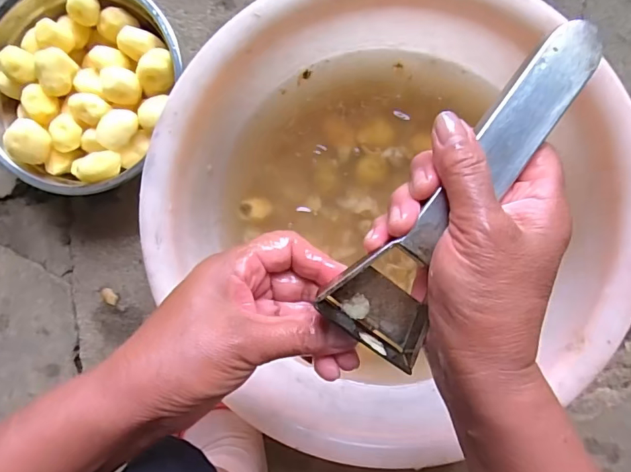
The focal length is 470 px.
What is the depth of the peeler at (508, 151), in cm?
23.8
